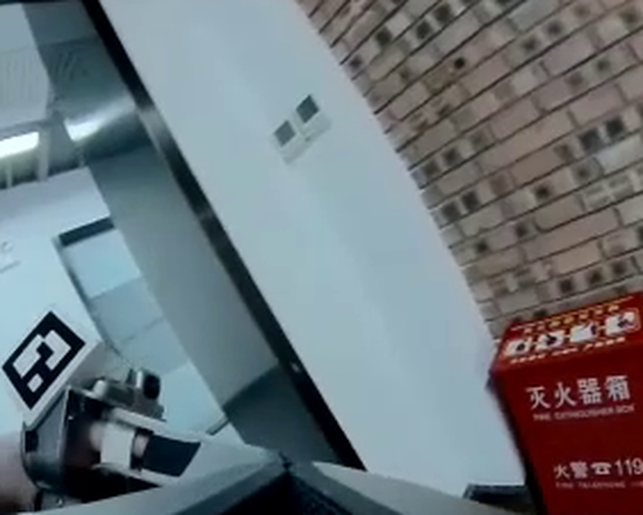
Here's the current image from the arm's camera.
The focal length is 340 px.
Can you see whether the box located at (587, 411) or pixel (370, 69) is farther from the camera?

Pixel (370, 69).

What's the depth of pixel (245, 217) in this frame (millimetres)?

801 mm.

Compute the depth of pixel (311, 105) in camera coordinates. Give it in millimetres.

854 mm.

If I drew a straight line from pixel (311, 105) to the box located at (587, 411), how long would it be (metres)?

0.979 m.

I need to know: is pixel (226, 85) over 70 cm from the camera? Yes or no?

Yes.

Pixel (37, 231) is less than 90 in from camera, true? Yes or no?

No.

